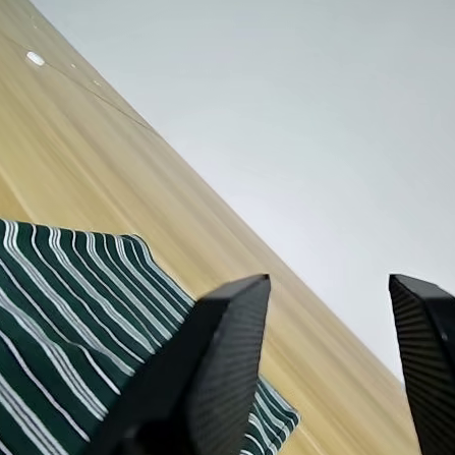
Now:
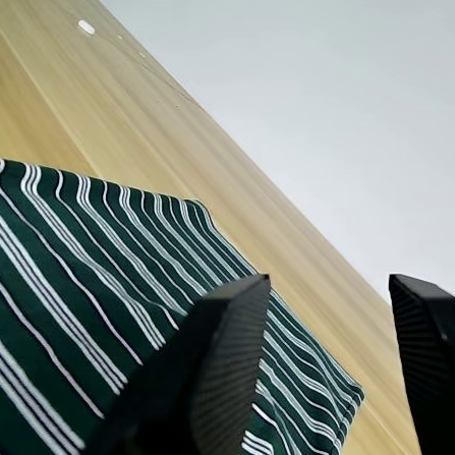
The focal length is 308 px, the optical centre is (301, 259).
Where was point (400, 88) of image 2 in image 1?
[344, 130]
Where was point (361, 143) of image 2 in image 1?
[312, 178]
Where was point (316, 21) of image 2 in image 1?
[267, 68]
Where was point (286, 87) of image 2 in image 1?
[241, 125]
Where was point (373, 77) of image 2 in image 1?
[319, 120]
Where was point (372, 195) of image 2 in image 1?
[323, 226]
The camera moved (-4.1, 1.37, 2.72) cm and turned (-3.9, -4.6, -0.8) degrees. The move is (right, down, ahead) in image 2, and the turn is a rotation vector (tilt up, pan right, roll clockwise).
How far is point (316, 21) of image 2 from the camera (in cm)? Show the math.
Same point in image 1: (267, 68)
Lens distortion: small
Without the rotation = (267, 68) rotated by (3.9, 4.6, 0.8) degrees = (294, 38)
Disparity in x = 294 - 316 = -22 px
Pixels from centre = 294 - 301 = -7 px
Depth = (focal length * move right - pixels from centre * move ahead) / disparity = (308 * (-4.1) - (-7) * 2.72) / (-22) = (-1262.8 - (-19.04)) / (-22) = -1243.76 / (-22) = 56.5 cm
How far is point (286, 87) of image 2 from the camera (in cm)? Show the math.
Same point in image 1: (241, 125)
Lens distortion: small
Without the rotation = (241, 125) rotated by (3.9, 4.6, 0.8) degrees = (267, 100)
Disparity in x = 267 - 286 = -19 px
Pixels from centre = 267 - 301 = -34 px
Depth = (focal length * move right - pixels from centre * move ahead) / disparity = (308 * (-4.1) - (-34) * 2.72) / (-19) = (-1262.8 - (-92.48)) / (-19) = -1170.32 / (-19) = 61.6 cm
